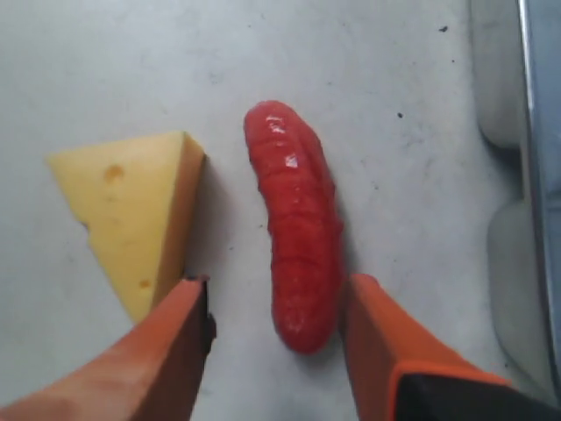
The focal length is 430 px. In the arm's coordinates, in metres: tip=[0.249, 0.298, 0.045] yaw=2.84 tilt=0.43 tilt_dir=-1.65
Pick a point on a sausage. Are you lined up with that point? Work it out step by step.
Sausage: at (294, 237)
Where the gripper would land: (284, 289)
Error right in the image ≈ 0.003 m
Error up in the image ≈ 0.018 m
Image right, in the arm's axes = (cos(yaw), sin(yaw)) = (cos(2.84), sin(2.84)) = (-0.955, 0.297)
Image up, in the arm's axes = (-sin(yaw), cos(yaw)) = (-0.297, -0.955)
Move = error right · image right + error up · image up = 0.003 · (-0.955, 0.297) + 0.018 · (-0.297, -0.955) = (-0.008, -0.016) m
New position = tip + move = (0.249, 0.298) + (-0.008, -0.016) = (0.241, 0.282) m
Length of the move = √((-0.008)² + (-0.016)²) = 0.018 m
Lined up (within 0.02 m)? 0.018 < 0.02, so yes
